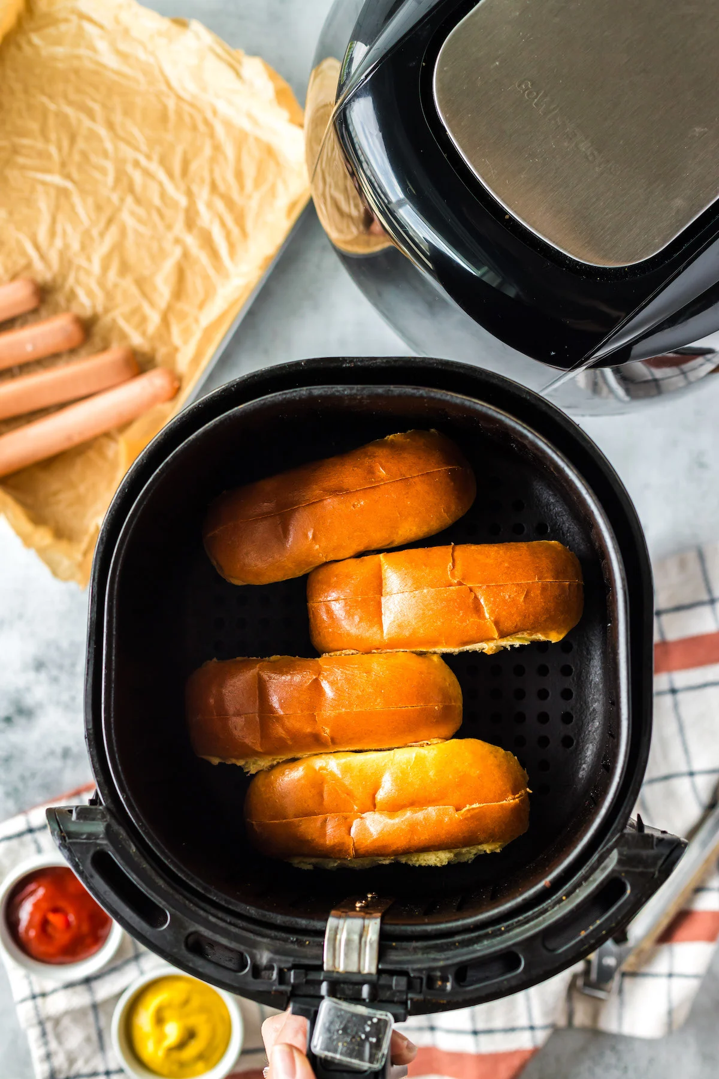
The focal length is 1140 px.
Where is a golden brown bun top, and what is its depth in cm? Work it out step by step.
Location: (387, 781)
Edge pixels: (247, 794), (523, 768)
Size in pixels = √((523 - 247)² + (794 - 768)²) = 277 px
Actual size ≈ 13.0 cm
Distance from the camera = focal length · actual size / size in pixels = 1140 · 13.0 / 277 = 53.5 cm
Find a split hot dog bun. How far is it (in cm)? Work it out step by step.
Location: (389, 805)
Edge pixels: (245, 818), (527, 794)
Size in pixels = √((527 - 245)² + (818 - 794)²) = 283 px
Actual size ≈ 13.2 cm
Distance from the camera = focal length · actual size / size in pixels = 1140 · 13.2 / 283 = 53.2 cm
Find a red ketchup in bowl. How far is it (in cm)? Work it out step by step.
Location: (55, 917)
Edge pixels: (14, 887), (99, 948)
Size in pixels = √((99 - 14)² + (948 - 887)²) = 105 px
Actual size ≈ 5.7 cm
Distance from the camera = focal length · actual size / size in pixels = 1140 · 5.7 / 105 = 61.9 cm
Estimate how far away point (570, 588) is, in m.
0.54
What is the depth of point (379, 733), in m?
0.54
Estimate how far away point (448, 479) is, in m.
0.54
